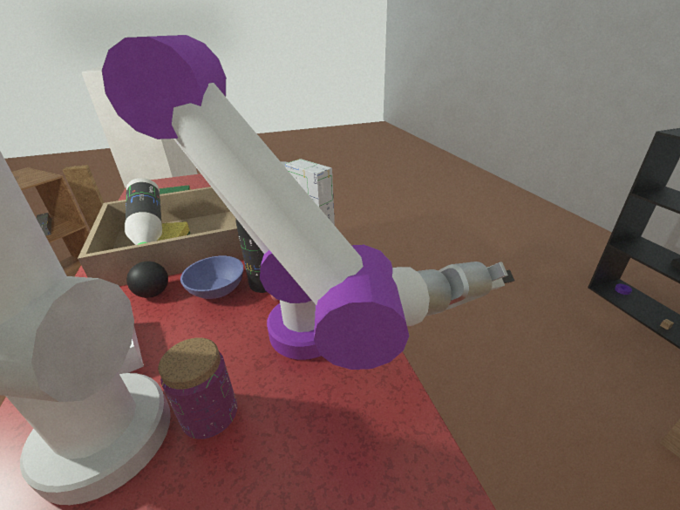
Prompt: What is the distance between the camera and the jar at pixel (198,387)? I need it in metres.
Response: 0.378 m.

Prompt: Depth-wise, which is further back, the point at (10,449) or the bottle at pixel (143,211)?
Response: The bottle at pixel (143,211).

Prompt: Compute the depth of the bowl at pixel (213,276) in camera coordinates. I need it in metres.
Response: 0.689 m.

Prompt: Is it the case that the point at (1,234) is closer to the camera than the ball at pixel (147,279)? (yes/no)
Response: Yes.

